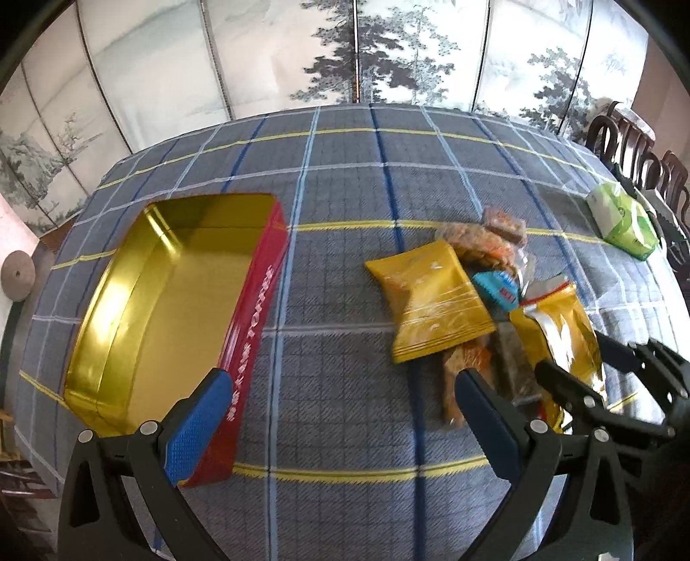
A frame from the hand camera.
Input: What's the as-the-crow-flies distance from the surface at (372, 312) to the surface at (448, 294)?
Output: Roughly 6.2cm
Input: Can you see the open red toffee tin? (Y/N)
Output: Y
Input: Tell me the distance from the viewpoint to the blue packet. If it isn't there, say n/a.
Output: Roughly 17.9cm
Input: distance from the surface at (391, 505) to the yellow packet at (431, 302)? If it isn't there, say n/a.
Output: Roughly 14.5cm
